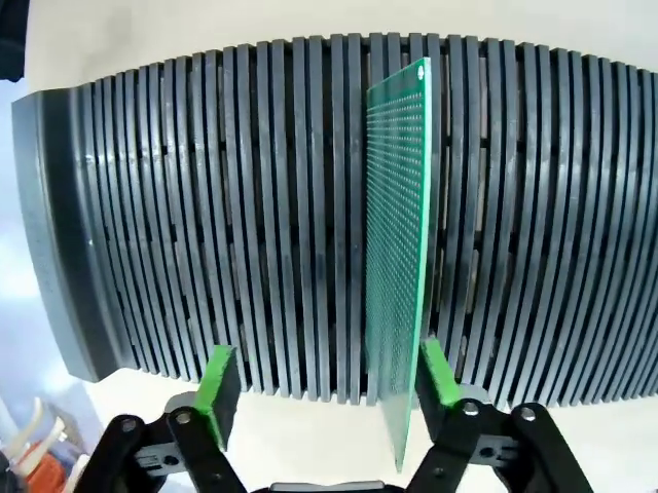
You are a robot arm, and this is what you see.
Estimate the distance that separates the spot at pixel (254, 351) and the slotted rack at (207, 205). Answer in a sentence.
The vector from the spot at pixel (254, 351) to the slotted rack at (207, 205) has a length of 7.8 cm.
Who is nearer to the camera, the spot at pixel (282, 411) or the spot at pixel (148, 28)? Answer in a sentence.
In the depth comparison of the spot at pixel (282, 411) and the spot at pixel (148, 28), the closer one is the spot at pixel (148, 28).
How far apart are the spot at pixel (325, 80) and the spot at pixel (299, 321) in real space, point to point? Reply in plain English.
Straight-line distance, the spot at pixel (325, 80) to the spot at pixel (299, 321): 11.3 cm.
